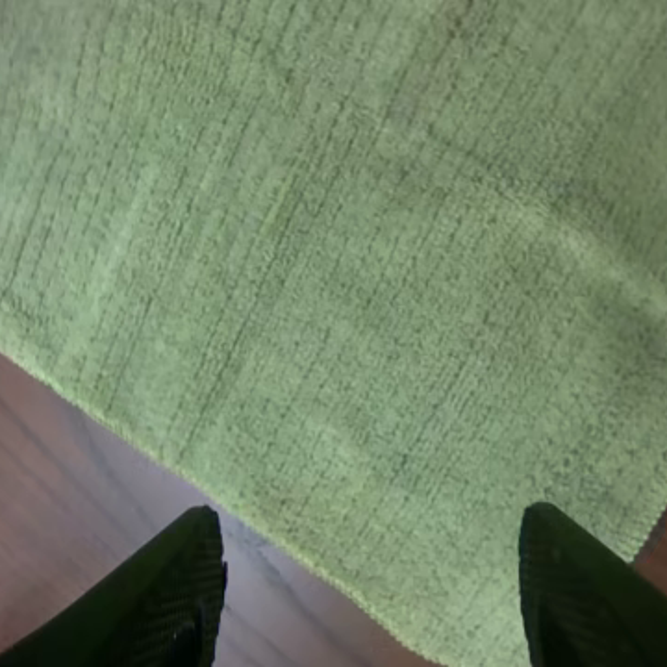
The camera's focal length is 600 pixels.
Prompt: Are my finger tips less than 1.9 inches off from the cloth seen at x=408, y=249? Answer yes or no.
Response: No

